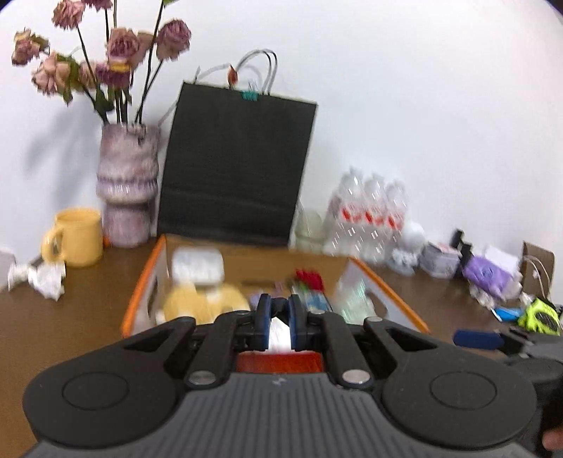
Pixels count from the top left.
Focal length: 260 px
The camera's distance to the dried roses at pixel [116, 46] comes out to 24.9 cm.
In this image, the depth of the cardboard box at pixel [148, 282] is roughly 27.2 cm.
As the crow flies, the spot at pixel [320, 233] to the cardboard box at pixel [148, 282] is 41.1 cm.
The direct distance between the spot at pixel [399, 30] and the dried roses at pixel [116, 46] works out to 65.7 cm.
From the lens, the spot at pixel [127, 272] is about 38.8 cm away.
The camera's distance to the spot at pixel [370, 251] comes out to 64.4 cm.
